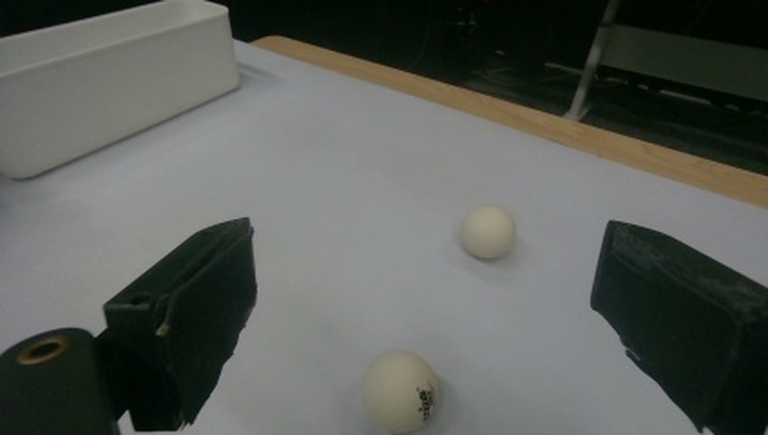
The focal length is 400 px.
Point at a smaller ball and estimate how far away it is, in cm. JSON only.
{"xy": [489, 231], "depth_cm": 27.7}
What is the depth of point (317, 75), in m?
0.548
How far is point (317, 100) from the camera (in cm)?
49.4
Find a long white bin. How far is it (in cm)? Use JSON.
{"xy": [105, 73], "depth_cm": 37.8}
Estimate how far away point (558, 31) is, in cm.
189.8
